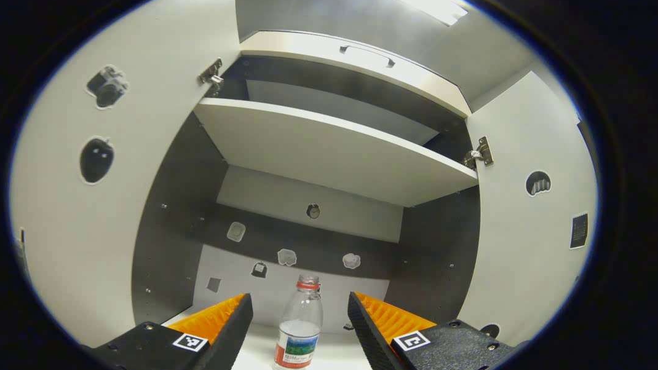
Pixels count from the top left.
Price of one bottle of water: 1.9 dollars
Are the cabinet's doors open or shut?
The cabinet's doors are open.
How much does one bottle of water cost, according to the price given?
One bottle of water costs 1.9 dollars.
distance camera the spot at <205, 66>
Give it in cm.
~18.7 centimeters
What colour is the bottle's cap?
The bottle's cap is red.
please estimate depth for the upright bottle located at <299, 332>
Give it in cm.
~19.9 centimeters
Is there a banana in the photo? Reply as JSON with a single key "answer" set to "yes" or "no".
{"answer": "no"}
